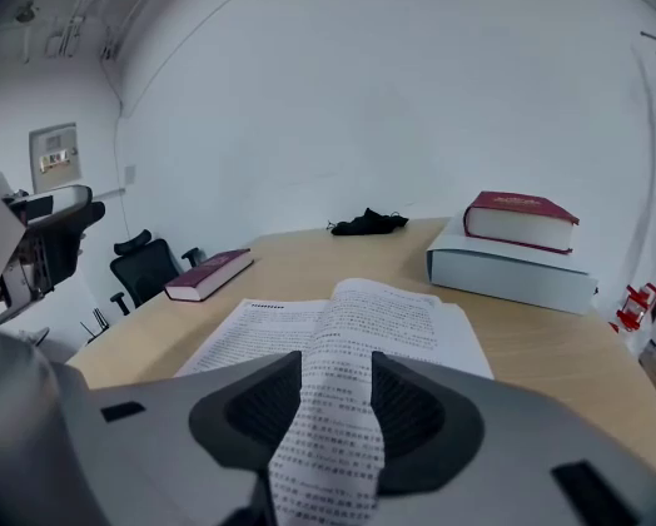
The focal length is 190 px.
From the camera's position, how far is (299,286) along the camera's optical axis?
1.208 ft

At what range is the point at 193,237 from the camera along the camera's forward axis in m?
1.167

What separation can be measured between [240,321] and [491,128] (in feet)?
2.880

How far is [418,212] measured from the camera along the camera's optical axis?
0.643m

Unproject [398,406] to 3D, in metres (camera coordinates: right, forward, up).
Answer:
(0.030, 0.068, -0.063)

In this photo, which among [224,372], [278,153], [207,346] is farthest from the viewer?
[278,153]

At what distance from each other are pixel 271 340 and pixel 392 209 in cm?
62.4

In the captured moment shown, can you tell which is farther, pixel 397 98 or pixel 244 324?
pixel 397 98

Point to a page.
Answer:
[329,438]

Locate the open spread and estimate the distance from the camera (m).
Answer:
(314, 318), 0.252 m

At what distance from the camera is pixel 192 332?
28.4 centimetres

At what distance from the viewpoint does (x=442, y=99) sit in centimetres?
44.3

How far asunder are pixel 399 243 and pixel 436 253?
22.5 cm

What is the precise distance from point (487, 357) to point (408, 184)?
0.617m

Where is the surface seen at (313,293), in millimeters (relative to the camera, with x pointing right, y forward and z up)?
(-26, 333, -55)

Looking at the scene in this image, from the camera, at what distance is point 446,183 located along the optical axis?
0.564 m

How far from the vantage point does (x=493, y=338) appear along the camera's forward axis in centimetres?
16.2

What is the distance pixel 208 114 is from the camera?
0.742 m

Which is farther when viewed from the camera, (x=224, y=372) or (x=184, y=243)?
(x=184, y=243)
